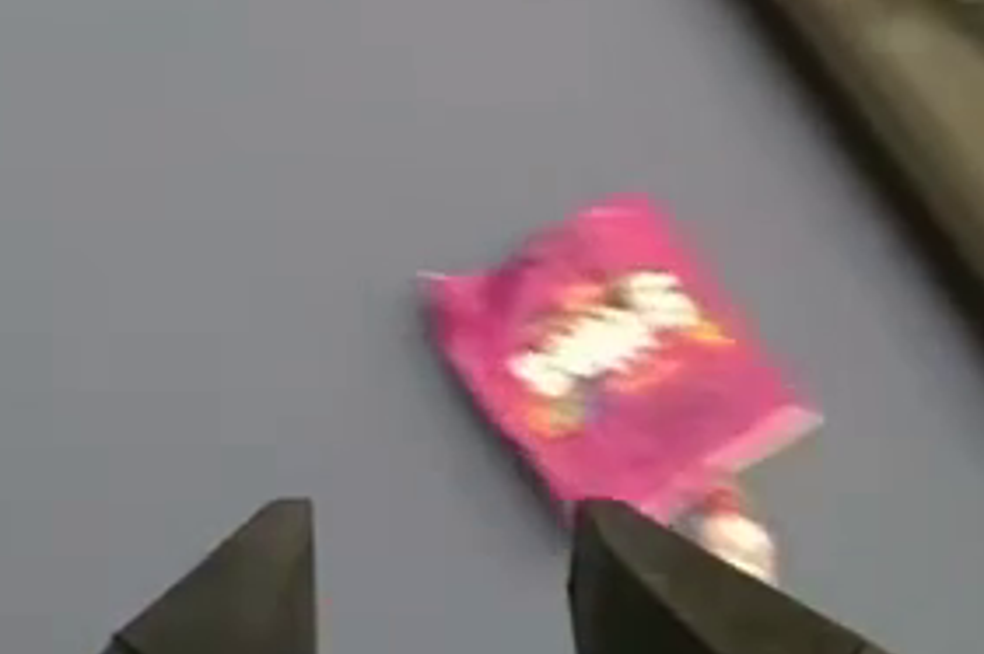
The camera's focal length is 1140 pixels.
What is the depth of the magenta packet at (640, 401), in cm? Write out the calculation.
Physical size ≈ 7.2 cm
Edge pixels: (524, 246), (708, 492)
Size in pixels = √((708 - 524)² + (492 - 246)²) = 307 px
Distance = focal length × physical size / size in pixels = 1140 × 7.2 / 307 = 26.7 cm
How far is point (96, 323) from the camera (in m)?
0.24
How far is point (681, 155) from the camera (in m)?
0.31
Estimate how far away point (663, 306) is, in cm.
27.9
